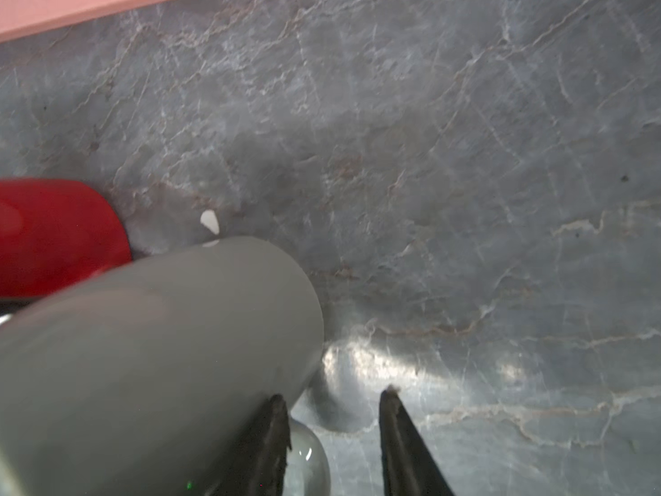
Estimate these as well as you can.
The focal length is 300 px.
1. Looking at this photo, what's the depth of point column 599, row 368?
About 4in from the camera.
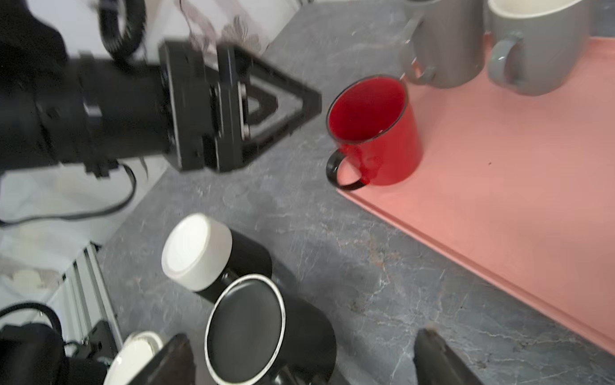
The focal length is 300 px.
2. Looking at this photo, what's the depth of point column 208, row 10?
About 25in from the camera.
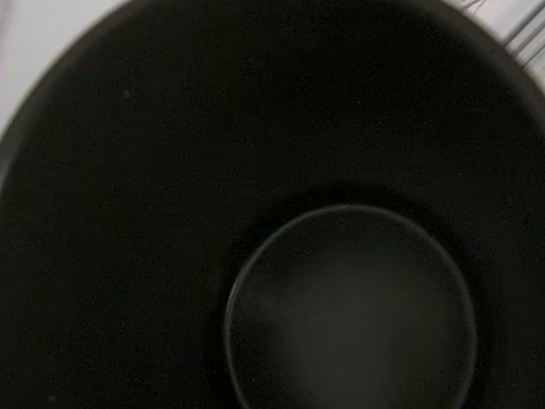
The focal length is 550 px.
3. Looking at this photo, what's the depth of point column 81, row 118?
About 3in from the camera.
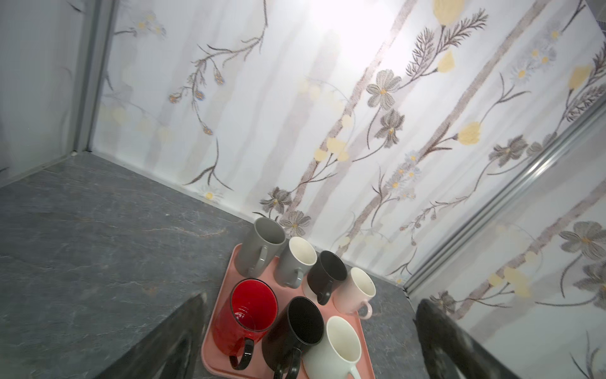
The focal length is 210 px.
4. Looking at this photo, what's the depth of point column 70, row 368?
About 10in from the camera.
